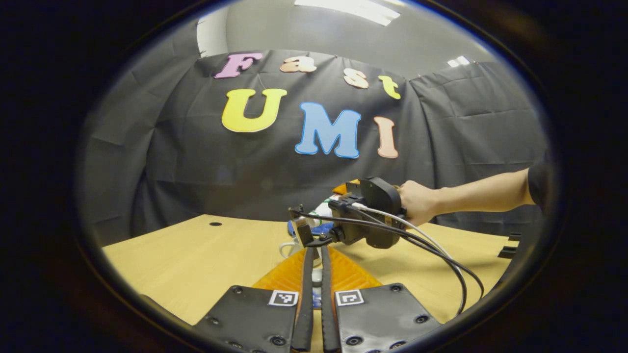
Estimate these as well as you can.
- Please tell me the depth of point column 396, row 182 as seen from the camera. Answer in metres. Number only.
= 0.893
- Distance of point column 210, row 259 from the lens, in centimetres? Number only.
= 27.8
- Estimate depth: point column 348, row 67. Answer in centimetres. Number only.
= 84.9
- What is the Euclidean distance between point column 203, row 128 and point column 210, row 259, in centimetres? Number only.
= 71.4
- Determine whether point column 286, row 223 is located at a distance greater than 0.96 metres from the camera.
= no
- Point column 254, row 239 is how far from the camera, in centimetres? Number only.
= 46.7
